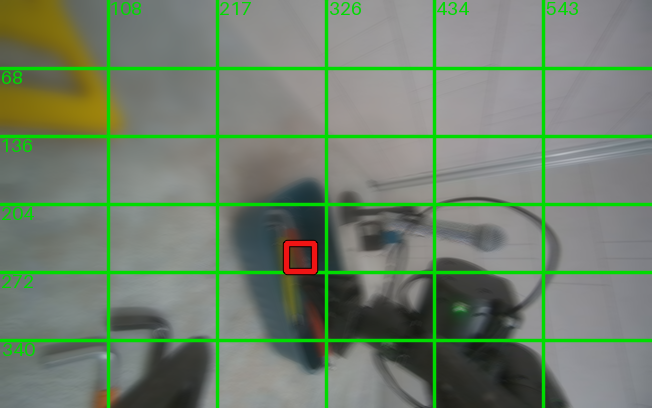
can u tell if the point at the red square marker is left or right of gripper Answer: Left
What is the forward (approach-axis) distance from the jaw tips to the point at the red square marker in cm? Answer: Approx. 22.9 centimeters
